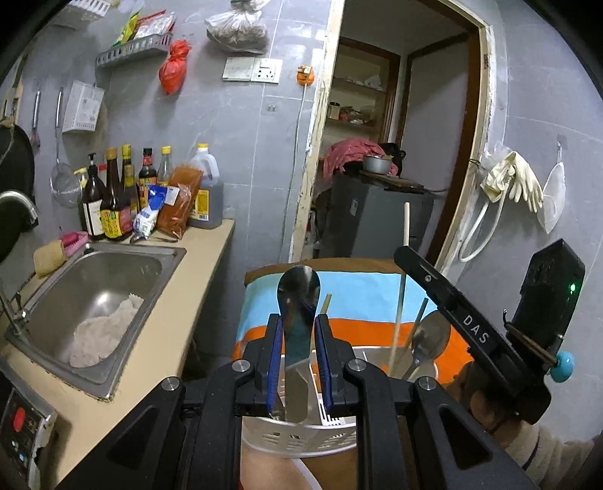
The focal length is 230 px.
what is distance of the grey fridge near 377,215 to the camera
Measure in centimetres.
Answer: about 118.1 cm
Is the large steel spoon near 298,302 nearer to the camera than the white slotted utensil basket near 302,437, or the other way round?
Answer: the large steel spoon
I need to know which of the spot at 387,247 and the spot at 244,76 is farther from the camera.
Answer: the spot at 387,247
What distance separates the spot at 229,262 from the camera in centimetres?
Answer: about 83.3 cm
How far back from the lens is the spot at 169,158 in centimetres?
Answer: about 61.0 cm
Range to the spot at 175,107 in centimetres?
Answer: about 53.3 cm
